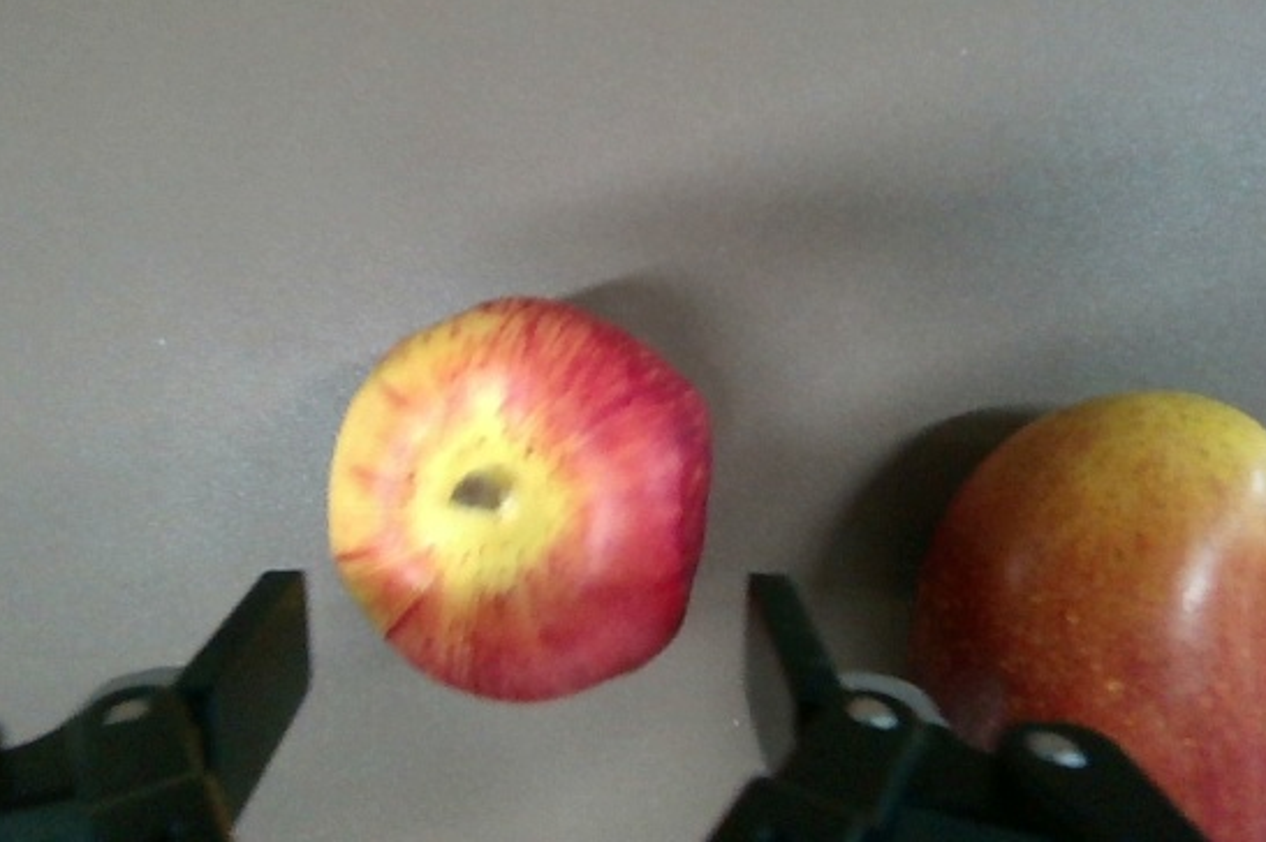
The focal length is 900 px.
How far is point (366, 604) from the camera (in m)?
0.154
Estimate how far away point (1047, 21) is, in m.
0.199
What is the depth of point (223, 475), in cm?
21.6
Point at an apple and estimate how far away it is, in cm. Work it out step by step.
Position in the image: (521, 496)
Endpoints: (489, 698), (545, 301)
Size in pixels = √((545 - 489)² + (698 - 301)²) = 401 px
Actual size ≈ 6.8 cm
Depth = focal length × actual size / size in pixels = 900 × 6.8 / 401 = 15.3 cm
